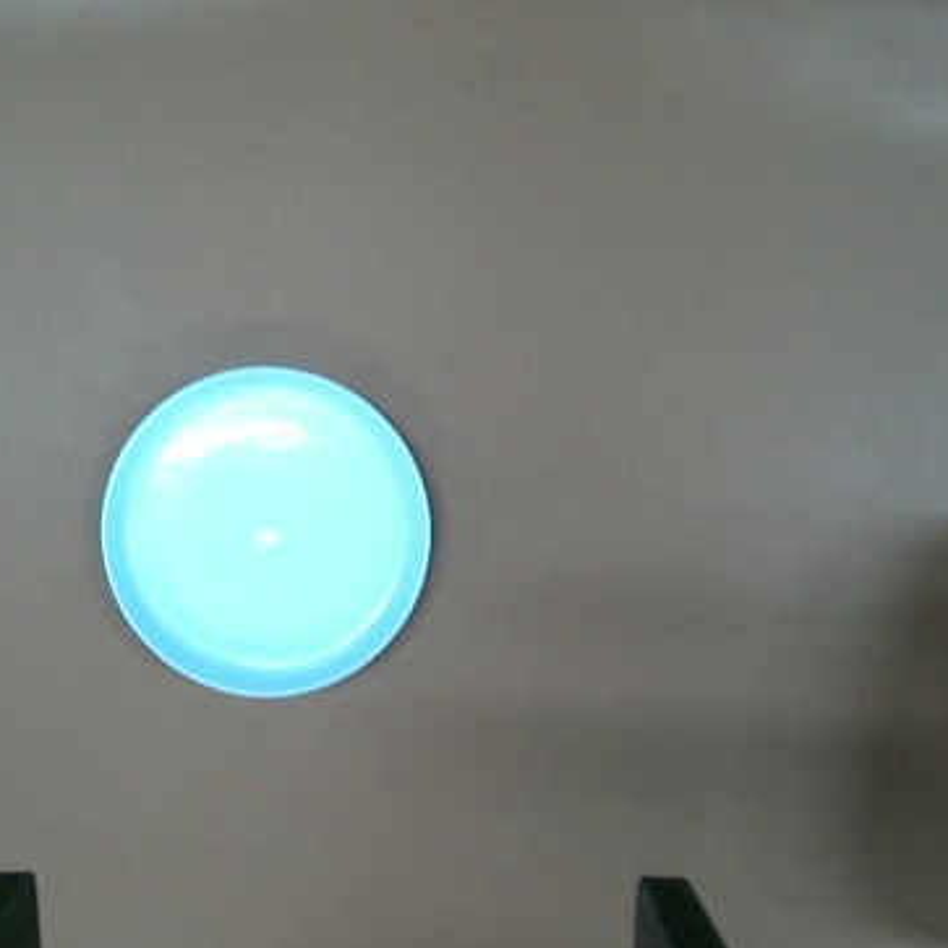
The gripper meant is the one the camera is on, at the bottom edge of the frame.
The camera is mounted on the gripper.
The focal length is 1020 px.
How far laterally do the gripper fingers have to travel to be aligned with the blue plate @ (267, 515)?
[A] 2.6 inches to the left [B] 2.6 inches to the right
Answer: [A] 2.6 inches to the left
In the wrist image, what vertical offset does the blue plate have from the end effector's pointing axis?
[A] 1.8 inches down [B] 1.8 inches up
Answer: [B] 1.8 inches up
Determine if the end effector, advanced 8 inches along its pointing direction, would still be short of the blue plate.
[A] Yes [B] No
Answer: [A] Yes
